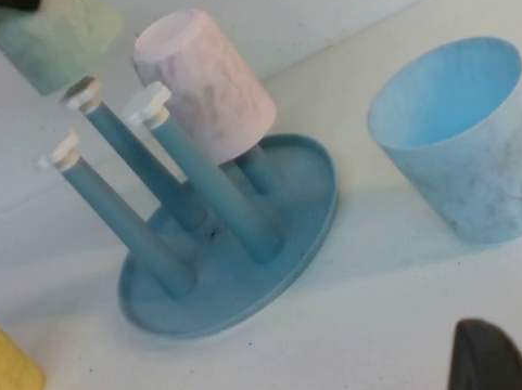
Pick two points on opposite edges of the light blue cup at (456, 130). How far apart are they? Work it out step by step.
Real size ~ 10.9 cm
Edges: (431, 51), (493, 242)
Size in the image = sqrt((493 - 431)**2 + (242 - 51)**2) = 201 px
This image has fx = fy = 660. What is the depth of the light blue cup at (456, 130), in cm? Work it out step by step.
Depth = focal length * real size / size in the image = 660 * 10.9 / 201 = 35.8 cm
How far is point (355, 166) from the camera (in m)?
0.473
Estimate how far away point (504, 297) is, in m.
0.335
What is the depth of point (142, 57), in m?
0.420
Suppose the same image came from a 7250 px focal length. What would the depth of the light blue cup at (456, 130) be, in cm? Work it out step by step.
Depth = focal length * real size / size in the image = 7250 * 10.9 / 201 = 393.2 cm
